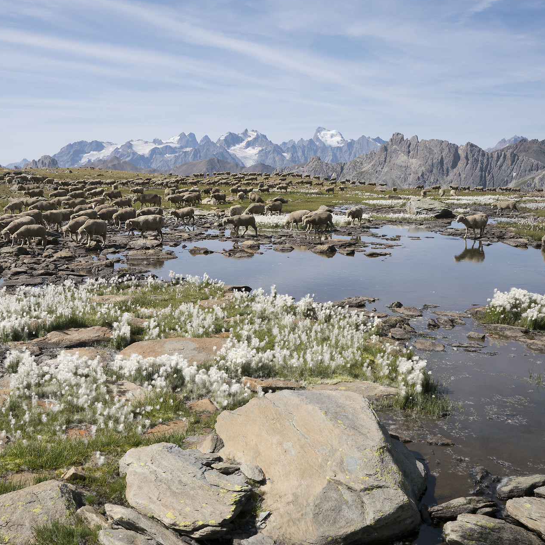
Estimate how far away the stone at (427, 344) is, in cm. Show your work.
Edge pixels: (413, 343), (444, 348)
True span ≈ 34.3 cm
Apparent span = √((444 - 413)² + (348 - 343)²) = 31 px
Focal length ≈ 720 px
Distance from the camera = focal length · true span / apparent span = 720 · 34.3 / 31 = 796.6 cm
